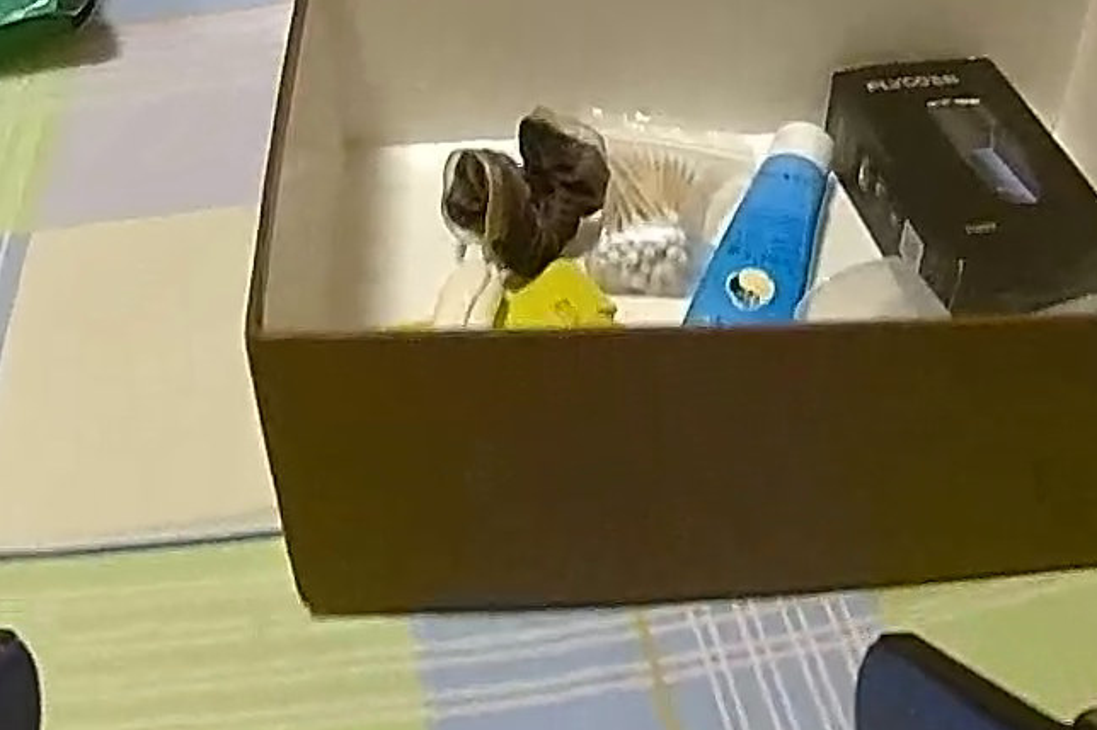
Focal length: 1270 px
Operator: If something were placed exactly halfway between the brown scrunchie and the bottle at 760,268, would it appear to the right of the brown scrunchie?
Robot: yes
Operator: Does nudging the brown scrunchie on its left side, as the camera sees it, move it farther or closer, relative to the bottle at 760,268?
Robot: closer
